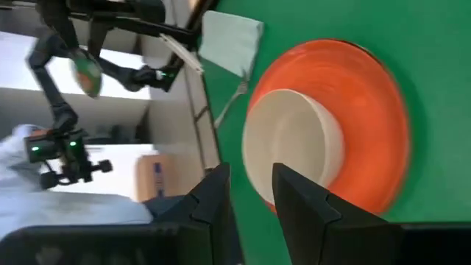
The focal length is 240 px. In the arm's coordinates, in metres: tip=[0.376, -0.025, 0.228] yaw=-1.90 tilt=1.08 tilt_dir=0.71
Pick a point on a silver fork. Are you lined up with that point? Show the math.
Silver fork: at (243, 87)
Spot straight below the gripper: (446, 165)
Gap right in the image ≈ -0.324 m
Gap up in the image ≈ 0.153 m
Image right, in the arm's axes = (cos(yaw), sin(yaw)) = (cos(-1.90), sin(-1.90)) = (-0.323, -0.946)
Image up, in the arm's axes = (-sin(yaw), cos(yaw)) = (0.946, -0.323)
Move = gap right * image right + gap up * image up = -0.324 * (-0.323, -0.946) + 0.153 * (0.946, -0.323) = (0.249, 0.257) m
New position = tip + move = (0.376, -0.025) + (0.249, 0.257) = (0.625, 0.232) m
Distance to move = sqrt(0.249^2 + 0.257^2) = 0.358 m
Lined up (within 0.02 m)? 0.358 >= 0.02, so no
